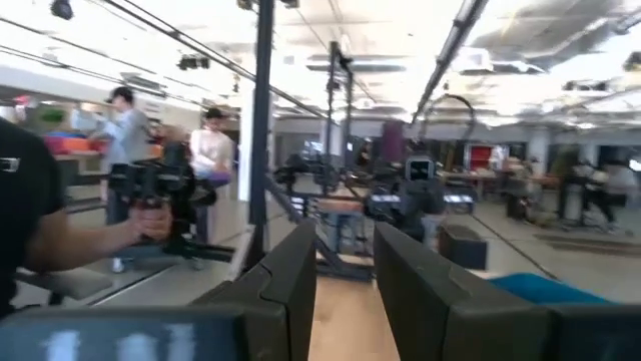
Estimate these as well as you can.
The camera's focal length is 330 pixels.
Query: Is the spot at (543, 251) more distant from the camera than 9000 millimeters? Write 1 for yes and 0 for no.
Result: 0
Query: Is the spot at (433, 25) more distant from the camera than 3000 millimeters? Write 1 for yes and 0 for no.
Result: 1
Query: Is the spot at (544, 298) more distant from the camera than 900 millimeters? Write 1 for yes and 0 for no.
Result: 0
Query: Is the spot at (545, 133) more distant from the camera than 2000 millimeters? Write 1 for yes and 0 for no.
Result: 1
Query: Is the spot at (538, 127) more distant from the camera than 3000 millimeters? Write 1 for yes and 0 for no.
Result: 1
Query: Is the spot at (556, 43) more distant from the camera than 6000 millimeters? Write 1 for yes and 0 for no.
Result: 0
